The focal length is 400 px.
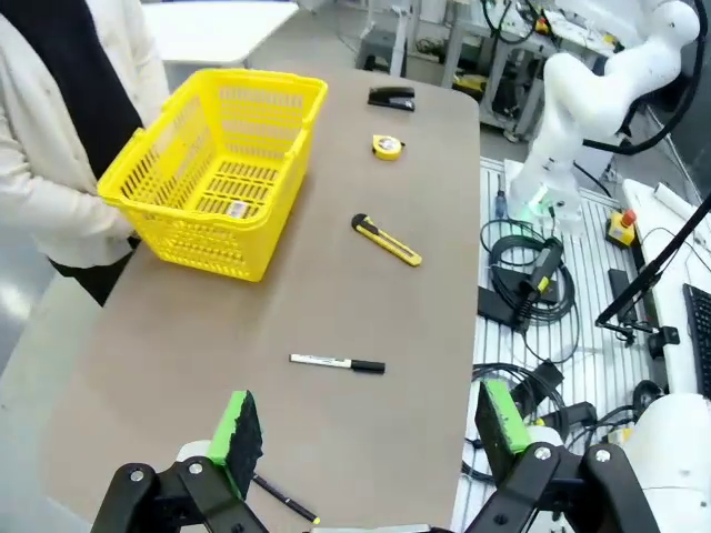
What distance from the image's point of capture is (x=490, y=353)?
75.6 cm

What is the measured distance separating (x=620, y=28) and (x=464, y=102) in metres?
1.388

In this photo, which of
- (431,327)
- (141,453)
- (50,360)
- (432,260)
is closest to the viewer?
(141,453)

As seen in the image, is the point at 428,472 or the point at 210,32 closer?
the point at 428,472

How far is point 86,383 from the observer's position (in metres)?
0.502

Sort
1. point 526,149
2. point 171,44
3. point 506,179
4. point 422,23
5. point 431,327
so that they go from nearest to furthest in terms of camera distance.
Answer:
point 431,327 < point 506,179 < point 171,44 < point 526,149 < point 422,23

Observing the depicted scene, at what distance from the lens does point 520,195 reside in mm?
979

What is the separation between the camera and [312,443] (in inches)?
19.68

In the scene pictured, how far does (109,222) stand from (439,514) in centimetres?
71.1

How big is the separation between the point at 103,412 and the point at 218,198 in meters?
0.432

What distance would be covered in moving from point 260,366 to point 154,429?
180 mm

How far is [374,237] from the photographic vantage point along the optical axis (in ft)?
2.277

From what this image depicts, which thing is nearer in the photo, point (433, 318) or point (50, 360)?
point (433, 318)

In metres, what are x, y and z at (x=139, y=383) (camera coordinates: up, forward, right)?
(-0.165, 0.516, -0.314)

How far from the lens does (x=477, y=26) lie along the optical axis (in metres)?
1.883

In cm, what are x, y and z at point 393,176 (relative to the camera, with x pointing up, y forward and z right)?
(19.4, 80.0, 8.2)

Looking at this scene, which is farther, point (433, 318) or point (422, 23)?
point (422, 23)

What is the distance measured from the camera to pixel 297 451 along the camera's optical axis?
0.492 meters

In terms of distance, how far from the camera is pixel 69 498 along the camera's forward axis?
0.400 m

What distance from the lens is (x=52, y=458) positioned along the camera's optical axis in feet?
1.400

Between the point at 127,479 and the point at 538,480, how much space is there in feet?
0.342

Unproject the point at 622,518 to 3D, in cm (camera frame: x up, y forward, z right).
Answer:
(-5.5, 6.3, 6.0)

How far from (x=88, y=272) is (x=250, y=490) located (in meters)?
0.614
